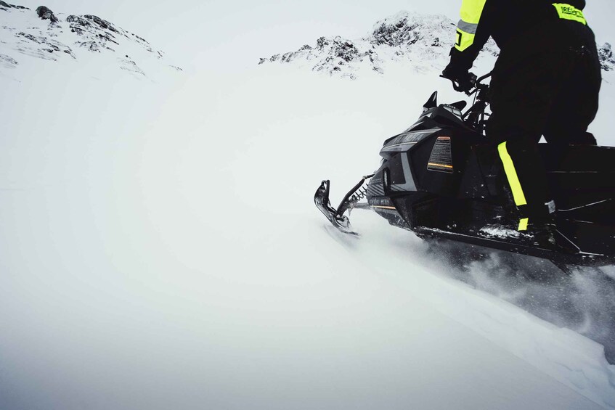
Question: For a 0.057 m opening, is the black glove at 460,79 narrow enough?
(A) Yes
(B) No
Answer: (B) No

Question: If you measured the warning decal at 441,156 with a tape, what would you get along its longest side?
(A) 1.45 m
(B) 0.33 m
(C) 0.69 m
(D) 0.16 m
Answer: (D) 0.16 m

